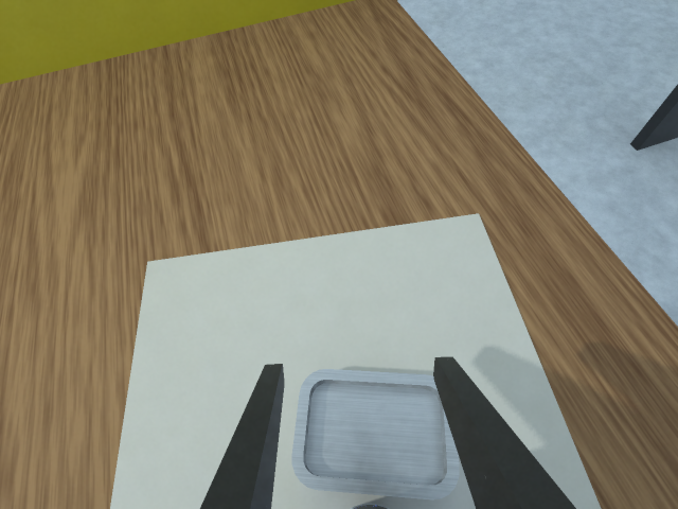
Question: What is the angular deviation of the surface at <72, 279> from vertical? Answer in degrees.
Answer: 90 deg

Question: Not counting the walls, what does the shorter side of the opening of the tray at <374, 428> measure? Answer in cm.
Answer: 4.7 centimetres

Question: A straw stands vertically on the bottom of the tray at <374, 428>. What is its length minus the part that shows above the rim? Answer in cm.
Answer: 0.9 centimetres

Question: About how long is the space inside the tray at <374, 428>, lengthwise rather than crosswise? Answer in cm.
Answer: 7.3 centimetres

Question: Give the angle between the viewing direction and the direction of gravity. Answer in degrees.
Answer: 31 deg

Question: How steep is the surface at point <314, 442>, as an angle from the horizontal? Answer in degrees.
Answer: 0 deg

